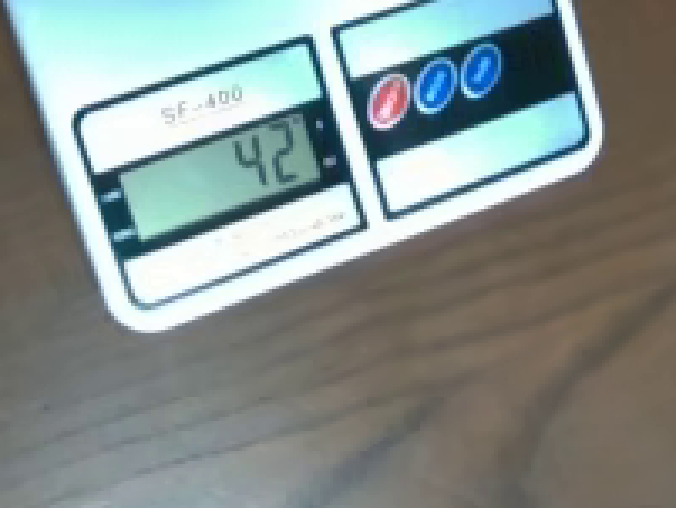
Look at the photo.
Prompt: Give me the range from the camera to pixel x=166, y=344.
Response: 30.3 centimeters

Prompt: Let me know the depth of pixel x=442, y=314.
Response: 32.6 centimeters

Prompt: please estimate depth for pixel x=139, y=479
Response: 30.2 centimeters

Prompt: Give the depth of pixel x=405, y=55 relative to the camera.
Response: 29.9 centimeters

